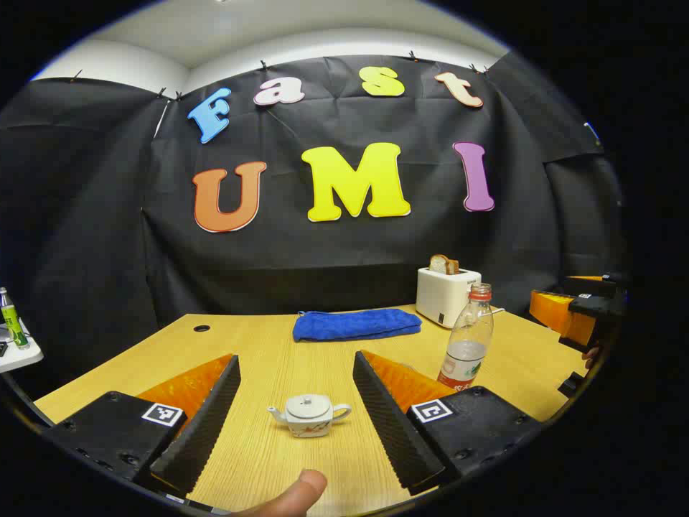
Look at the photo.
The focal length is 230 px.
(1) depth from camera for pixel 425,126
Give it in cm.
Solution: 70.8 centimetres
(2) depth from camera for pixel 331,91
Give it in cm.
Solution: 71.7 centimetres
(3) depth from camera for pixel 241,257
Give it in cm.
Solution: 71.1 centimetres
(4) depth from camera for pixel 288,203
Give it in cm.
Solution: 73.1 centimetres
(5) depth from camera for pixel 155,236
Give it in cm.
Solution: 68.7 centimetres
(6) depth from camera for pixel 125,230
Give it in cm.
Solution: 57.2 centimetres
